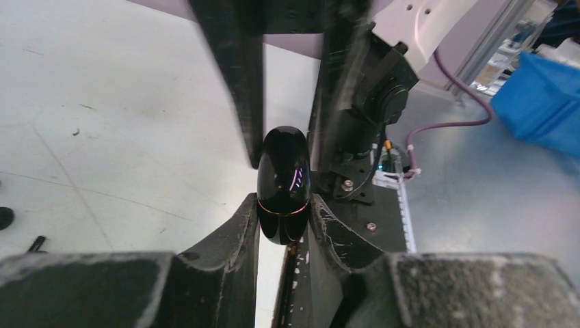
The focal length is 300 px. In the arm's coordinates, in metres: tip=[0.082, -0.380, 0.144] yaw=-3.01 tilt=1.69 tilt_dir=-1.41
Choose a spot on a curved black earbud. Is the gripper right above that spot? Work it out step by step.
Curved black earbud: at (284, 160)
Going straight down, the gripper lands at: (287, 199)
Offset right in the image ≈ -0.007 m
Offset up in the image ≈ -0.003 m
Image right, in the arm's axes = (cos(yaw), sin(yaw)) = (cos(-3.01), sin(-3.01)) = (-0.991, -0.131)
Image up, in the arm's axes = (-sin(yaw), cos(yaw)) = (0.131, -0.991)
Move = offset right × image right + offset up × image up = -0.007 × (-0.991, -0.131) + (-0.003) × (0.131, -0.991) = (0.007, 0.004) m
New position = tip + move = (0.082, -0.380) + (0.007, 0.004) = (0.089, -0.376) m
Distance to move = √(0.007² + 0.004²) = 0.008 m
Lined up (within 0.02 m)? 0.008 < 0.02, so yes
